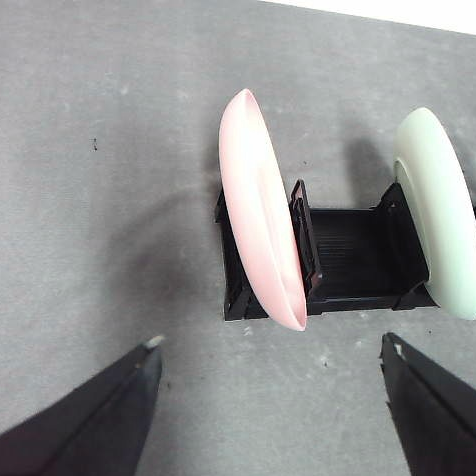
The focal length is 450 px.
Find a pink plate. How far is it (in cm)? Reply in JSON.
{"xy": [252, 184], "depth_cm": 28.8}
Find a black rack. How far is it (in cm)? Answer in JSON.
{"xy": [361, 257], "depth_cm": 49.2}
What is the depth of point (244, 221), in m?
0.287
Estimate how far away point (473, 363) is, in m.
0.474
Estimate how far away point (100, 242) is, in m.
0.431
